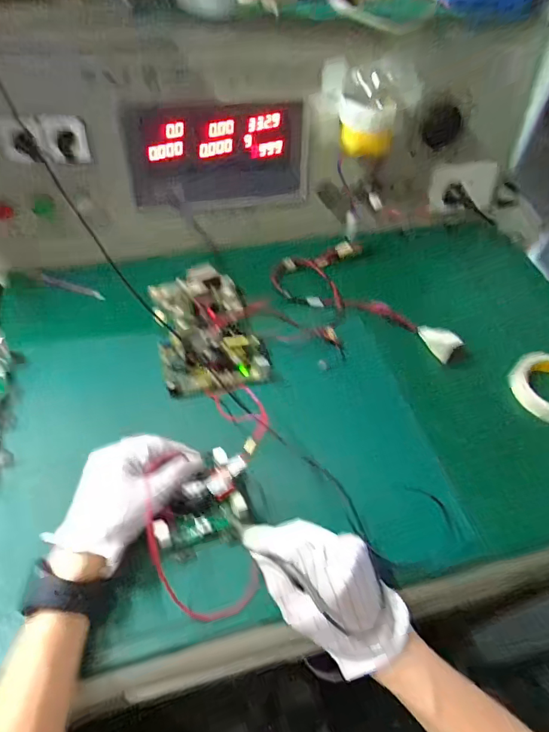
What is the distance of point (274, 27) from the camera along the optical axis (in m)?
0.594

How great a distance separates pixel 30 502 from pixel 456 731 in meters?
0.426

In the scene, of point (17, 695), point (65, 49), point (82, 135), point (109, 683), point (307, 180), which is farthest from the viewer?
point (307, 180)

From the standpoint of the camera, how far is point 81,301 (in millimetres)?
633

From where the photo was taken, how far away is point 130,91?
1.894 feet

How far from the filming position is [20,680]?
1.074 ft

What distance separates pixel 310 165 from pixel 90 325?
40.3cm

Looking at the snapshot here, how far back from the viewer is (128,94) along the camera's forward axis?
578 millimetres

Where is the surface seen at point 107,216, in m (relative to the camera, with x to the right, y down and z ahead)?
(-0.238, -0.214, 0.645)

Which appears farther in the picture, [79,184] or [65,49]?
[79,184]

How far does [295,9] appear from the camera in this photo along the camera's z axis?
584 mm

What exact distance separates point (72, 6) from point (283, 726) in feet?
3.544

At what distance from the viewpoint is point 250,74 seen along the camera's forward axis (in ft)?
2.003

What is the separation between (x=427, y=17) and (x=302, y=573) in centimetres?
73.3

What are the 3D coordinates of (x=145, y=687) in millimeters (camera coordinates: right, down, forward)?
(-111, 278, 390)

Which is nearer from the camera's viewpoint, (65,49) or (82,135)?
(65,49)

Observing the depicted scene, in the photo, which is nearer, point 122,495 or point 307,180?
point 122,495

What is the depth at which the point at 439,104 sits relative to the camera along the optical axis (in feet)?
2.313

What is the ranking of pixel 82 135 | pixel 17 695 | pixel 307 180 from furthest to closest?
pixel 307 180
pixel 82 135
pixel 17 695

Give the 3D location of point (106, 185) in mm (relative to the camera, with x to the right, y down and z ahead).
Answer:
(-234, -251, 628)

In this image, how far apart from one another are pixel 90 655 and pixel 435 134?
2.685 feet

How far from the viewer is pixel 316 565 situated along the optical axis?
356mm

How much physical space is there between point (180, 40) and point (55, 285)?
359 mm
